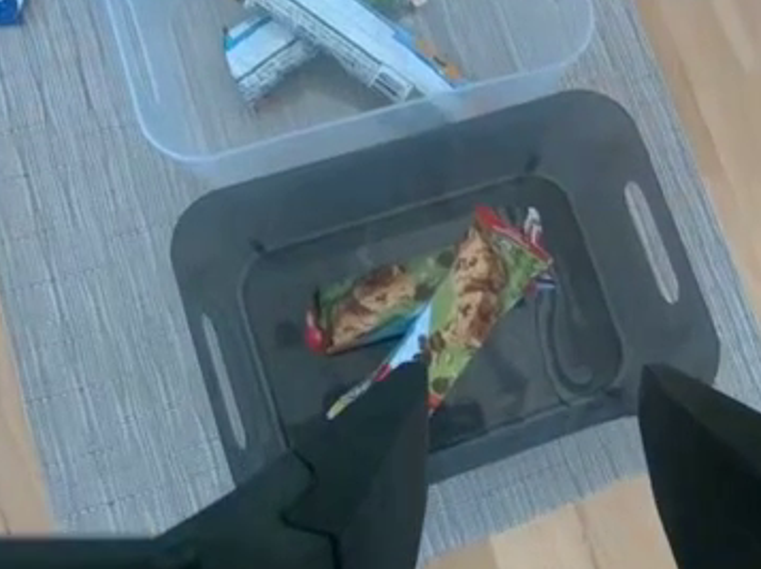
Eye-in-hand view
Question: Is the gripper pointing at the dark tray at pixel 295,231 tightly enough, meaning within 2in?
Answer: no

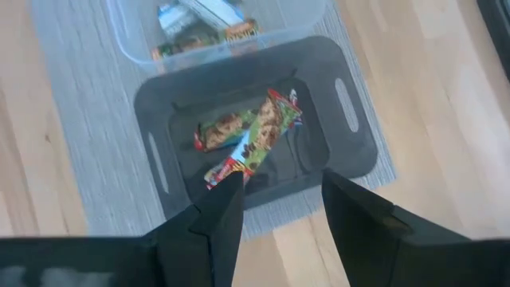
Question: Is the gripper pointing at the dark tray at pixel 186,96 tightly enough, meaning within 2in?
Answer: no

